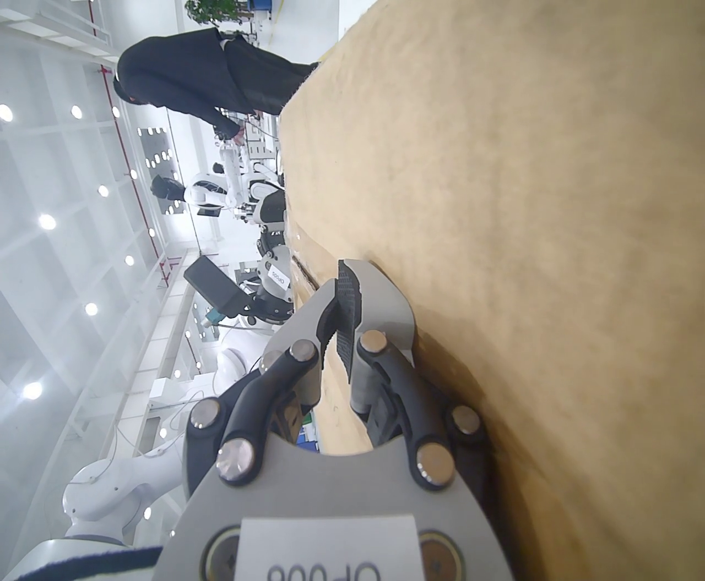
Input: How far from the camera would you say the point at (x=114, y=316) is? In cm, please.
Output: 509.3 centimeters
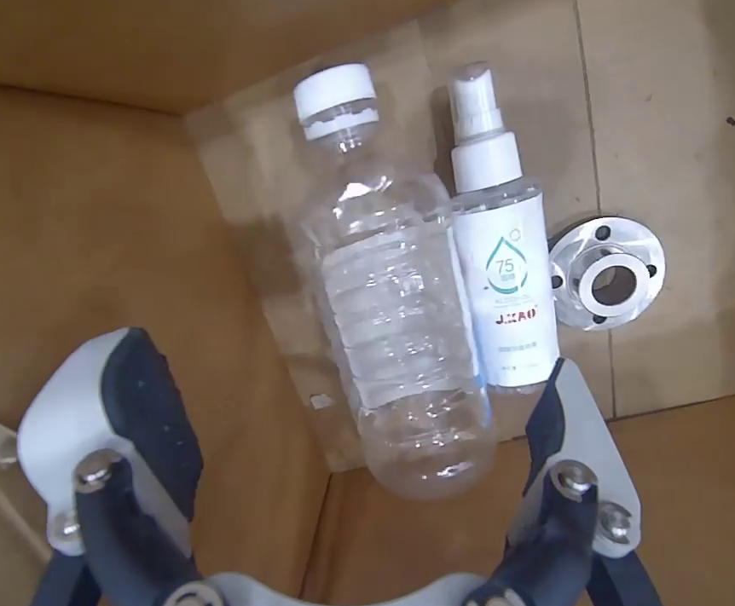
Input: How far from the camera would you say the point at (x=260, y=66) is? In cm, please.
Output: 17.5 centimeters
